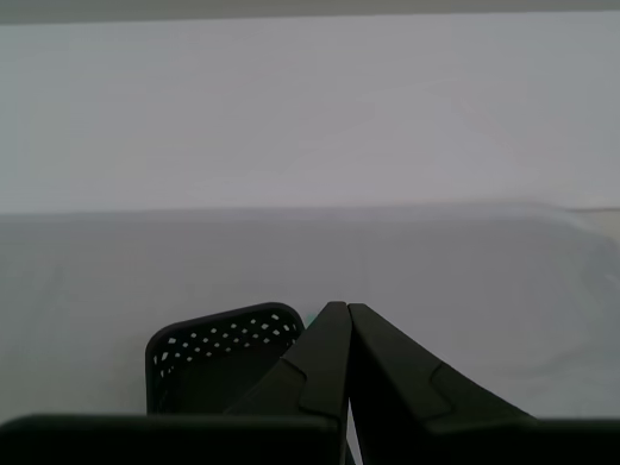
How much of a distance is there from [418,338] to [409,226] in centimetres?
17.2

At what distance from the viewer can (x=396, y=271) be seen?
526 mm

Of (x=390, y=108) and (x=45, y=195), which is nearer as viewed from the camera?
(x=390, y=108)

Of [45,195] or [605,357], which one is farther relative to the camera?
[45,195]

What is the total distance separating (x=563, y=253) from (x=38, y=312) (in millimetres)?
598

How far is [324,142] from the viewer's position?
549 millimetres

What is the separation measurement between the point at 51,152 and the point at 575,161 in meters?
0.636

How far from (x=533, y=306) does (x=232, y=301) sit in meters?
0.320

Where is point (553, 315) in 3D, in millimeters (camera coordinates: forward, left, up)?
(474, -252, -86)

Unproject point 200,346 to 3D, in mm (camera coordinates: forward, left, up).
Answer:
(430, 103, -107)

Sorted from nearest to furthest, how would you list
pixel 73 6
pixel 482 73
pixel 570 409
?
pixel 570 409
pixel 73 6
pixel 482 73

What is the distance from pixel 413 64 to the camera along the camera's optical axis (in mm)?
490

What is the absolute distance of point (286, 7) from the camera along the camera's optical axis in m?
0.448

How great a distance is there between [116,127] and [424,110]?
0.353 meters

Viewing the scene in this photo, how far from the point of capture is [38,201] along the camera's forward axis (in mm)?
594

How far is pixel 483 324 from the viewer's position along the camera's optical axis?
0.469 metres

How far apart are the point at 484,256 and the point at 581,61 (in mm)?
231

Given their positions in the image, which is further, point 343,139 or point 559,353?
point 343,139

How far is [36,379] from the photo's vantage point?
0.428 meters

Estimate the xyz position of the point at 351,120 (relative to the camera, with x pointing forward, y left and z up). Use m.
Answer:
(0.532, -0.048, 0.128)

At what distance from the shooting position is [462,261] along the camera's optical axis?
1.767ft

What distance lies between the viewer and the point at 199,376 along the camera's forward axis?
1.408 feet

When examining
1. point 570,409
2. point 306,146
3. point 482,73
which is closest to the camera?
point 570,409
